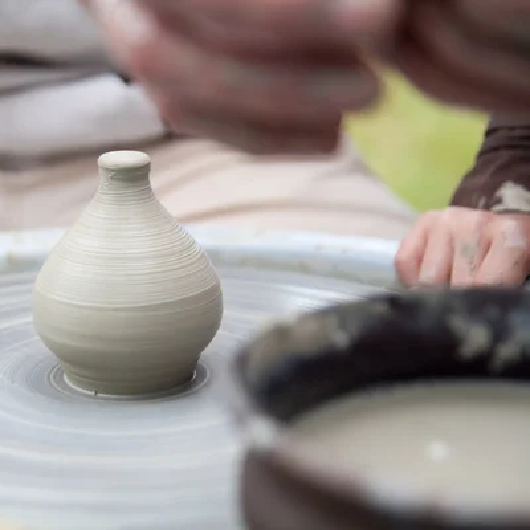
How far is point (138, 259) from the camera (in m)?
0.73
